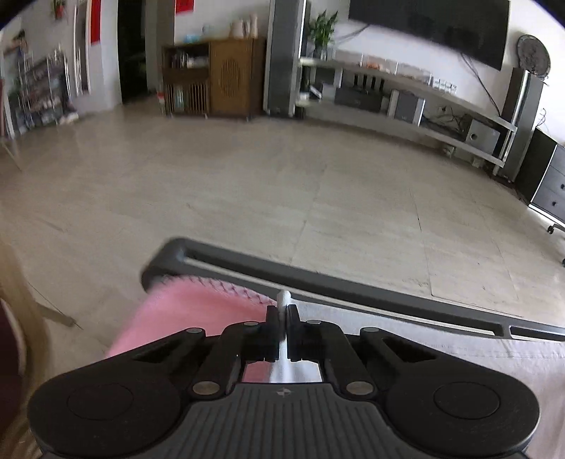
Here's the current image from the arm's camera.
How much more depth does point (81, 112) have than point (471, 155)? 0.48 m
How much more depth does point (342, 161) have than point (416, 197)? 0.18 m
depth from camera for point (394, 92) 1.38 m
